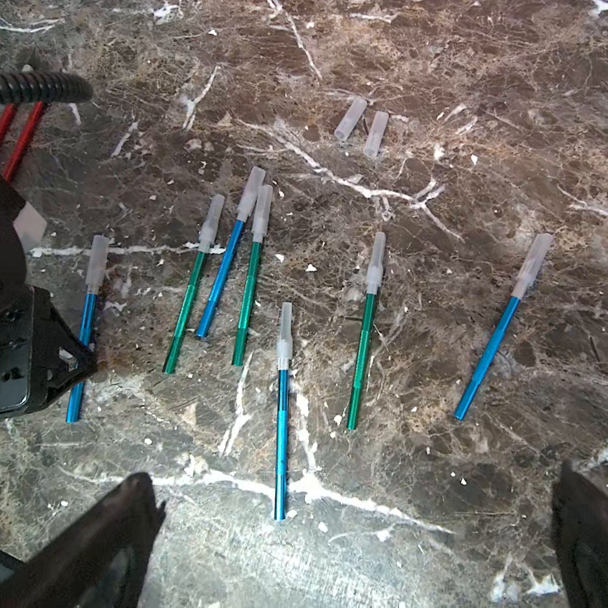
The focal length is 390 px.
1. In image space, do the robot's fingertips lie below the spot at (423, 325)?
Yes
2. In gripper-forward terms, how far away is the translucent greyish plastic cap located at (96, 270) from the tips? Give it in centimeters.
Approx. 23.9 centimeters
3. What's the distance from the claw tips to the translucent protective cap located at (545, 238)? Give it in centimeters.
Approx. 26.6 centimeters
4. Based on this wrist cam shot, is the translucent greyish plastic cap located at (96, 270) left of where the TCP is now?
Yes
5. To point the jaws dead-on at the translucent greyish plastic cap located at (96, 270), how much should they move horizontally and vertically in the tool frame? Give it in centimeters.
Left by 22.2 centimeters / down by 6.7 centimeters
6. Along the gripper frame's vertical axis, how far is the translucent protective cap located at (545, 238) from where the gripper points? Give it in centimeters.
Down by 2.9 centimeters
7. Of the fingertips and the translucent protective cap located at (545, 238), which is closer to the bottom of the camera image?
The fingertips
